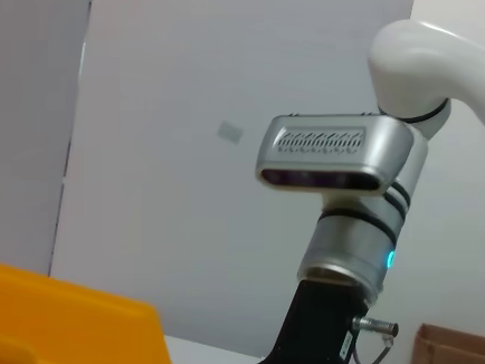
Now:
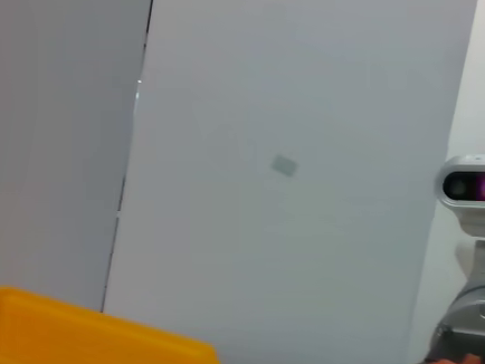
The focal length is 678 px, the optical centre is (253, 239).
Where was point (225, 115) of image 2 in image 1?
[170, 80]
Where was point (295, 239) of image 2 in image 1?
[241, 204]
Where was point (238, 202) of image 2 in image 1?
[184, 168]
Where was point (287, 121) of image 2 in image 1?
[233, 86]
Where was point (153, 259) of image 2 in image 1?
[100, 224]
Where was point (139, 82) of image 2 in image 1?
[82, 44]
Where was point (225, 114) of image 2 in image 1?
[170, 79]
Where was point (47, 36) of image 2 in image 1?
out of view
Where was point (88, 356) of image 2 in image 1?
[30, 317]
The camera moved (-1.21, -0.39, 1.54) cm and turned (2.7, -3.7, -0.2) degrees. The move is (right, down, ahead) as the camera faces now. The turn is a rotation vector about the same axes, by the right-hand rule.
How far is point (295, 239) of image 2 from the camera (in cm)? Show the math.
Same point in image 1: (241, 204)
Lens distortion: small
Corrected for the turn = (241, 204) rotated by (-2.7, 3.7, 0.2) degrees = (285, 236)
Disparity in x = 285 − 295 = -10 px
Pixels from centre = 285 − 253 = 32 px
Depth = (focal length × move right − pixels from centre × move ahead) / disparity = (678 × (-1.21) − 32 × 1.54) / (-10) = (-820.38 − 49.28) / (-10) = -869.66 / (-10) = 87.0 cm
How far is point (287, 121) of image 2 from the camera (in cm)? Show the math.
Same point in image 1: (233, 86)
Lens distortion: small
Corrected for the turn = (233, 86) rotated by (-2.7, 3.7, 0.2) degrees = (277, 119)
Disparity in x = 277 − 287 = -10 px
Pixels from centre = 277 − 253 = 24 px
Depth = (focal length × move right − pixels from centre × move ahead) / disparity = (678 × (-1.21) − 24 × 1.54) / (-10) = (-820.38 − 36.96) / (-10) = -857.34 / (-10) = 85.7 cm
